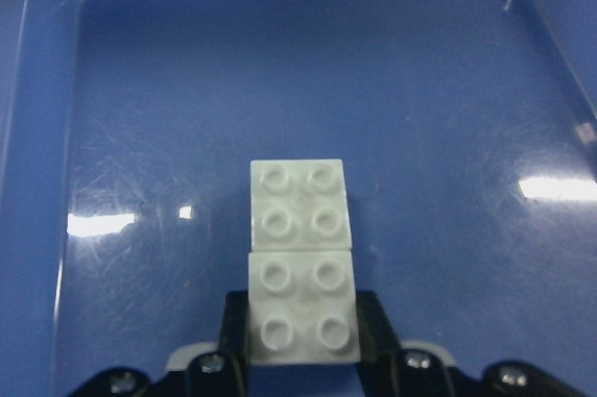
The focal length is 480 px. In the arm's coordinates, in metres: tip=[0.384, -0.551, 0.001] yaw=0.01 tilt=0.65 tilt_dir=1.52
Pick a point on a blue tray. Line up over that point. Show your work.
Blue tray: at (173, 42)
Where the gripper would land: (302, 324)
Offset right in the picture ~ -0.053 m
Offset up in the picture ~ 0.123 m
Picture right, in the arm's axes = (cos(yaw), sin(yaw)) = (cos(0.01), sin(0.01)) = (1.000, 0.010)
Picture up, in the arm's axes = (-sin(yaw), cos(yaw)) = (-0.010, 1.000)
Move = offset right * picture right + offset up * picture up = -0.053 * (1.000, 0.010) + 0.123 * (-0.010, 1.000) = (-0.054, 0.122) m
New position = tip + move = (0.384, -0.551) + (-0.054, 0.122) = (0.330, -0.429) m
Length of the move = sqrt((-0.054)**2 + 0.122**2) = 0.133 m
Lined up before the move (within 0.02 m)? 0.133 >= 0.02, so no
